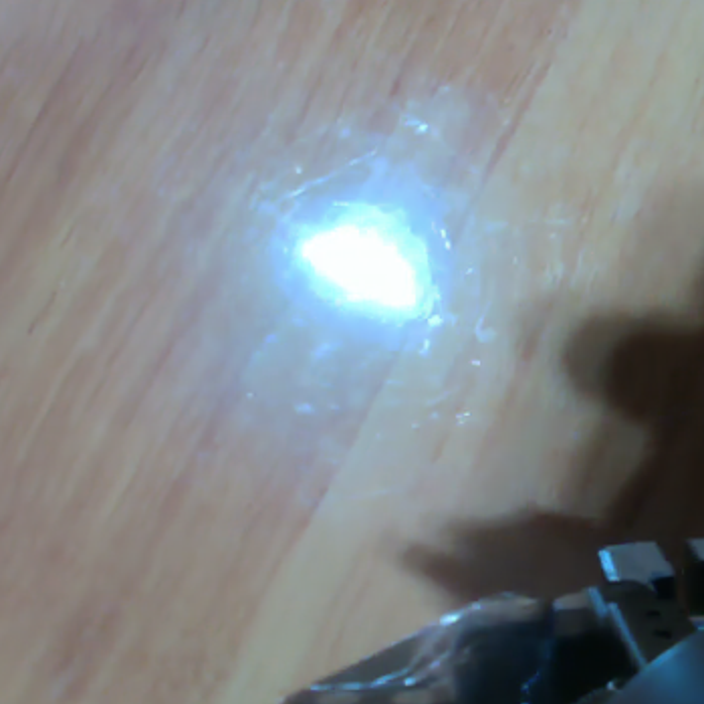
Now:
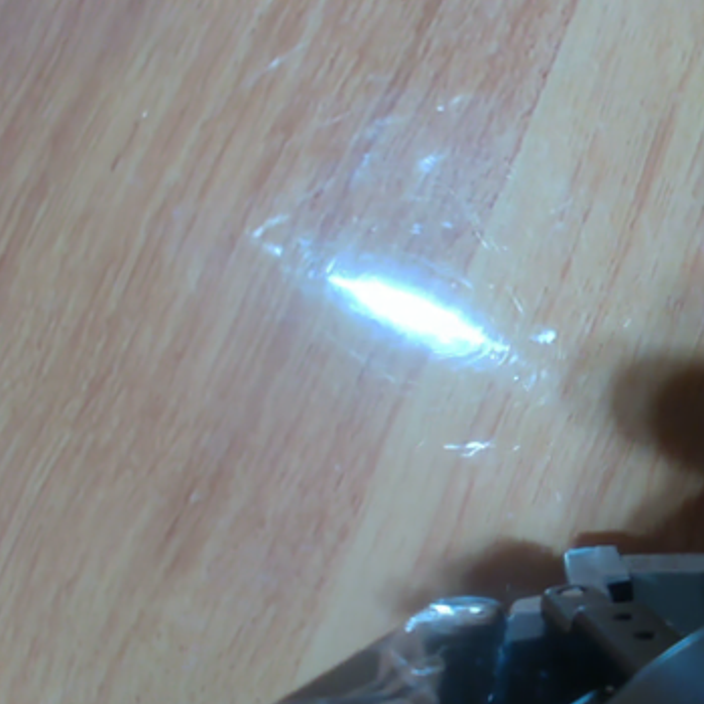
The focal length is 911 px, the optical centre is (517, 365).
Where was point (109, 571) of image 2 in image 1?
[1, 693]
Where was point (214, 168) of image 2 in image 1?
[124, 340]
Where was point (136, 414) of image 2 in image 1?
[34, 555]
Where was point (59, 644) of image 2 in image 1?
out of view
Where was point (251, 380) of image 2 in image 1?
[143, 532]
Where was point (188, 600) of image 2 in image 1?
out of view
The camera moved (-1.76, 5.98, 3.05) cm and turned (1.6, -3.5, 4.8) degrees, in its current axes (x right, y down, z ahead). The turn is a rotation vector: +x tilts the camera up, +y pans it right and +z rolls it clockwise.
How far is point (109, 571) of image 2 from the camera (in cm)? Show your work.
Same point in image 1: (1, 693)
Lens distortion: small
Corrected for the turn = (1, 693) rotated by (-1.6, 3.5, -4.8) degrees = (96, 750)
Shift in y = 750 - 571 = 179 px
Pixels from centre = 750 - 365 = 385 px
Depth = (focal length · move down - pixels from centre · move ahead) / shift = (911 · 5.98 - 385 · 3.05) / 179 = (5447.78 - 1174.25) / 179 = 4273.53 / 179 = 23.9 cm
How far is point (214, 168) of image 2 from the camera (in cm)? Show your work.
Same point in image 1: (124, 340)
Lens distortion: small
Corrected for the turn = (124, 340) rotated by (-1.6, 3.5, -4.8) degrees = (189, 396)
Shift in y = 396 - 168 = 228 px
Pixels from centre = 396 - 365 = 31 px
Depth = (focal length · move down - pixels from centre · move ahead) / shift = (911 · 5.98 - 31 · 3.05) / 228 = (5447.78 - 94.55) / 228 = 5353.23 / 228 = 23.5 cm
